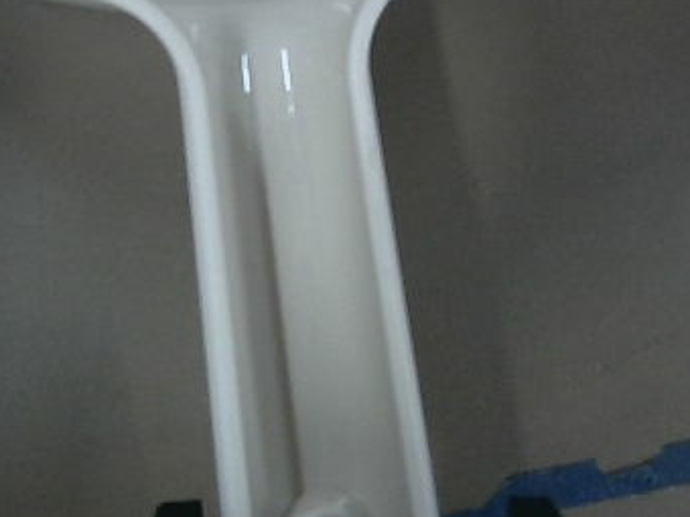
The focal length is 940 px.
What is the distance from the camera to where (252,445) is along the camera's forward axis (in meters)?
0.139

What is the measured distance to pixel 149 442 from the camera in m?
0.210

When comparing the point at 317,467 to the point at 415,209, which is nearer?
the point at 317,467

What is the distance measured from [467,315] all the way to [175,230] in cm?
6.9

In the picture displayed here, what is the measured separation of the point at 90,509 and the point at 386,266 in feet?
0.341

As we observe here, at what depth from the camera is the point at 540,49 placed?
0.217 metres

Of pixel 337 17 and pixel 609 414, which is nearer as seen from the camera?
pixel 337 17

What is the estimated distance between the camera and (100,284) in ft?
0.678

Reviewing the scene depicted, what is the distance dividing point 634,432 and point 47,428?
134mm

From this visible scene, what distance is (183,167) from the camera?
207mm

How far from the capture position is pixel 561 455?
0.729 feet

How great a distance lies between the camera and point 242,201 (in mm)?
147

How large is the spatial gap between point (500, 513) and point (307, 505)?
0.091 meters

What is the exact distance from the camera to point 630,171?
0.724 feet

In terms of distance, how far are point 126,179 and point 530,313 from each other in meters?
0.097

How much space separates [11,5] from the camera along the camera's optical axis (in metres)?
0.201

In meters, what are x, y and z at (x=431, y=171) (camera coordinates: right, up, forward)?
(0.019, 0.020, 0.215)

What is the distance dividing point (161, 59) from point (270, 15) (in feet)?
0.203

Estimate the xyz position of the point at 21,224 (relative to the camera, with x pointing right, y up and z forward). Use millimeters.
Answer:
(-71, 8, 204)

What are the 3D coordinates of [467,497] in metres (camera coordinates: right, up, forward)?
(0.028, -0.055, 0.220)

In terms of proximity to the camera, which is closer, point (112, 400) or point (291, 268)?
point (291, 268)
